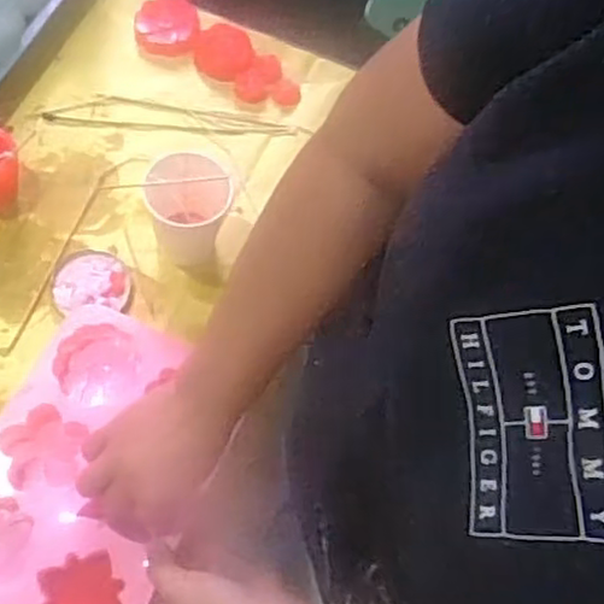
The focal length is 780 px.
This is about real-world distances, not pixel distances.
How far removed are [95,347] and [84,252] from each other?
3.74 inches

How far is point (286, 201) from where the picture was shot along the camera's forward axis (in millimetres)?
462

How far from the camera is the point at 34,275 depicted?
0.67m

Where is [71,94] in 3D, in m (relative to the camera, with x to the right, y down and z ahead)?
(-0.228, -0.206, 0.750)

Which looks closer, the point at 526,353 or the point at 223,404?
the point at 526,353

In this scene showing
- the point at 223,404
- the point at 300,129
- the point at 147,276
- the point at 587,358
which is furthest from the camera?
the point at 300,129

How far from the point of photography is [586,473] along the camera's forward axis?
27.2cm

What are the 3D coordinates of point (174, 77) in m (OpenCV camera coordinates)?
(-0.130, -0.228, 0.779)

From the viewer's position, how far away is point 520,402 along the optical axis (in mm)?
292

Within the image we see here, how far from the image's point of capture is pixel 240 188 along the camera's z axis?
743mm

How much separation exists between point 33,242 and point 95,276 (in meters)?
0.07

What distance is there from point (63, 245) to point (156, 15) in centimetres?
27.2

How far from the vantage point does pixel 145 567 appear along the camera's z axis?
0.56 meters

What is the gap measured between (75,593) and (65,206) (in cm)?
33.8

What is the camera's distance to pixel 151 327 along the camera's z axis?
65.4cm

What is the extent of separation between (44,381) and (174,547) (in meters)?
0.17

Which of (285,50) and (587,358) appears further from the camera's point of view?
(285,50)

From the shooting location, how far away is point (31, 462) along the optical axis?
60.1 cm

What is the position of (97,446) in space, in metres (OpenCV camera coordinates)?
(-0.148, 0.105, 0.552)

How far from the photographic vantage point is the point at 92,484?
0.55m

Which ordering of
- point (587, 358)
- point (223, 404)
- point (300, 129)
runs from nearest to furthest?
point (587, 358)
point (223, 404)
point (300, 129)

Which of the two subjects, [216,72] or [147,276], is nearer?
[147,276]

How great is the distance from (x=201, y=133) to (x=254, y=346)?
1.070 feet
